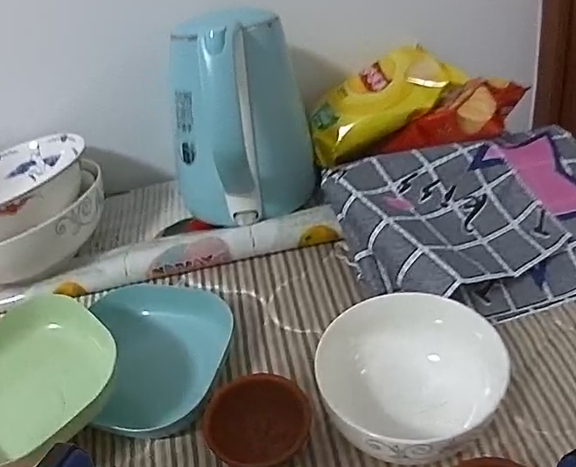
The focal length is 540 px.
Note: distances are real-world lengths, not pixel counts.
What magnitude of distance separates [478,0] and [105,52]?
1.495 ft

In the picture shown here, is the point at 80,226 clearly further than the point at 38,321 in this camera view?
Yes

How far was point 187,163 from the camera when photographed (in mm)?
524

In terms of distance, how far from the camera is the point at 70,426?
0.31 meters

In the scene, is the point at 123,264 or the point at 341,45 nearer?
the point at 123,264

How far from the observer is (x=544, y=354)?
14.90 inches

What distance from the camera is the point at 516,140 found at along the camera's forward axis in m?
0.51

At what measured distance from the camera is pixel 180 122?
510 mm

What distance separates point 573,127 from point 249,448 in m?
0.62

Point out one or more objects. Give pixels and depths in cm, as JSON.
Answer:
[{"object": "white bowl", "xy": [410, 372], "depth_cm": 35.6}]

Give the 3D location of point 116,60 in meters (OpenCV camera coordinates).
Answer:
(-0.198, -0.202, 0.580)

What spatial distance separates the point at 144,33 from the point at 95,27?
5.7 centimetres

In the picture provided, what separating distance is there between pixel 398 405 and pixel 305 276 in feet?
0.56

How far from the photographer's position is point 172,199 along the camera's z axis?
623 millimetres

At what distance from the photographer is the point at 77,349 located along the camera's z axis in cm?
38.4

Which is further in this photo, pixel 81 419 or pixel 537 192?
pixel 537 192

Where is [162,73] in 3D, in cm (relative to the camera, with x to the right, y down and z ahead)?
(-14.7, -18.8, 60.1)

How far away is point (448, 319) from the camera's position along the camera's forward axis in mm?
356
